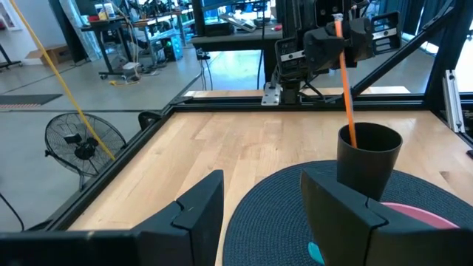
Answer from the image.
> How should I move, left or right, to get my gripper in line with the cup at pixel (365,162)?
right
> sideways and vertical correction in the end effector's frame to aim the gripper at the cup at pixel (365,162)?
147 mm to the right, then 77 mm down
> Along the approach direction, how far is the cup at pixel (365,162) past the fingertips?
171 mm
